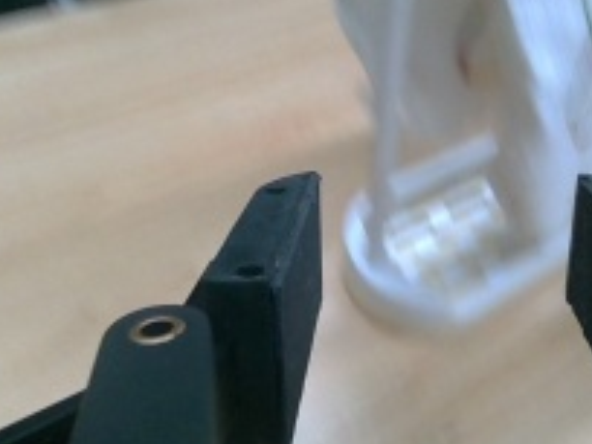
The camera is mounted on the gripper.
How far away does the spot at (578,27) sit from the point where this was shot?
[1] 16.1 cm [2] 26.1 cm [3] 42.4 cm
1
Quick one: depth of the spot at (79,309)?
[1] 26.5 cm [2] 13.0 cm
1
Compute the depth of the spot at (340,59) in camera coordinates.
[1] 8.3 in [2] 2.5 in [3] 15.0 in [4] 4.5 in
3
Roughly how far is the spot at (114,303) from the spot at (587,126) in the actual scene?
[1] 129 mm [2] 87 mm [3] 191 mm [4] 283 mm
3
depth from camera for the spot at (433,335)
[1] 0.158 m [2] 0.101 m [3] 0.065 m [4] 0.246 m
4
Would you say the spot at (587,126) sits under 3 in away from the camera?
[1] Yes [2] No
2
